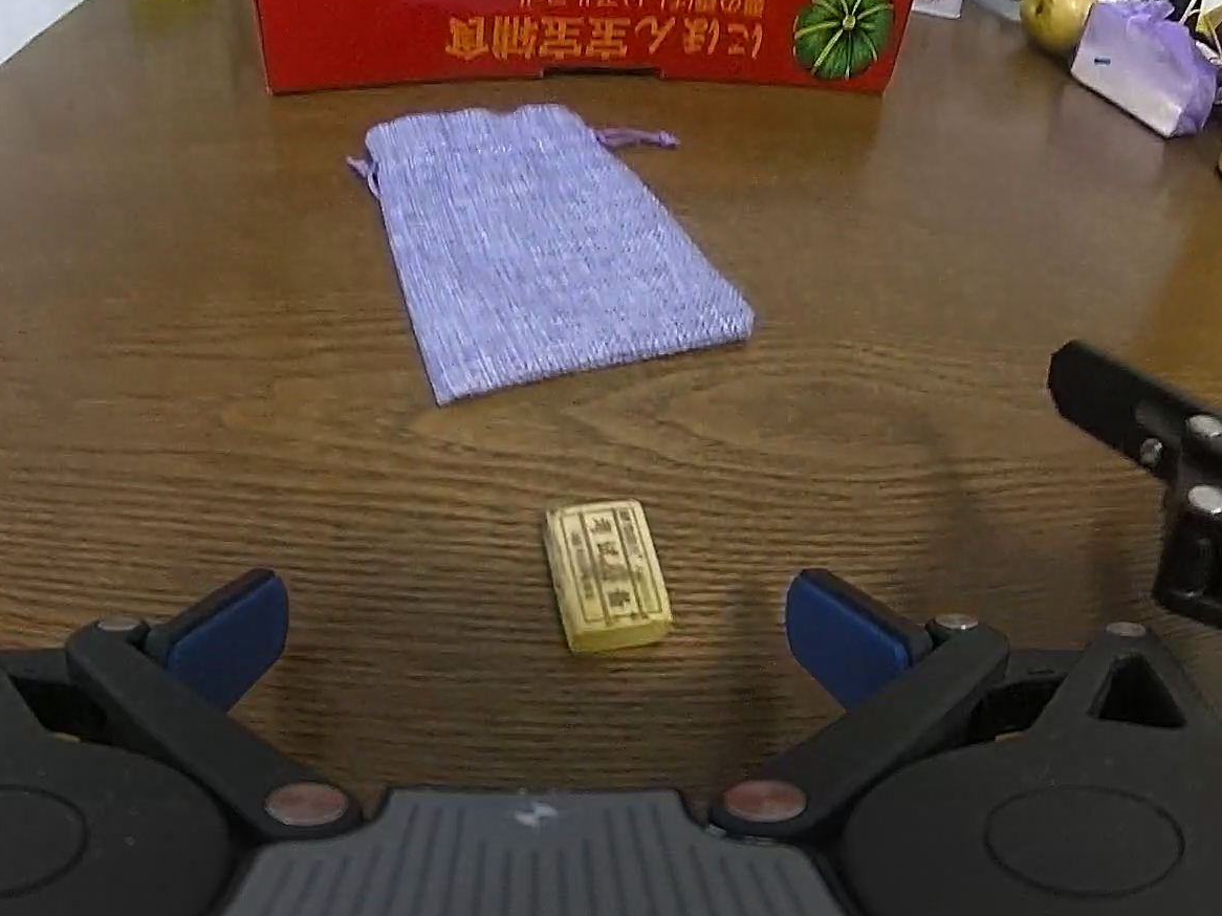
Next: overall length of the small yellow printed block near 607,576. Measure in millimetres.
Based on the photo, the length of the small yellow printed block near 607,576 is estimated at 33 mm.
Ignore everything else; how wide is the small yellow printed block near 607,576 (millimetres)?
The span of the small yellow printed block near 607,576 from edge to edge is 23 mm.
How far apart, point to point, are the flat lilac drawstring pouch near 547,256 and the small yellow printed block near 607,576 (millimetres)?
Taking depth into account, the flat lilac drawstring pouch near 547,256 and the small yellow printed block near 607,576 are 121 mm apart.
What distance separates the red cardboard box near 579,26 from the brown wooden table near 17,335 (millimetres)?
Straight-line distance, the red cardboard box near 579,26 to the brown wooden table near 17,335: 269 mm.
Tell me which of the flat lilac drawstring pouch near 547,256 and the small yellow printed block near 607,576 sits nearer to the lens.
Of the two, the flat lilac drawstring pouch near 547,256 and the small yellow printed block near 607,576, the one nearest the camera is the small yellow printed block.
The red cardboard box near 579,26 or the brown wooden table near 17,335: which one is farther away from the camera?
In terms of distance to the camera, between the red cardboard box near 579,26 and the brown wooden table near 17,335 the larger belongs to the red cardboard box.
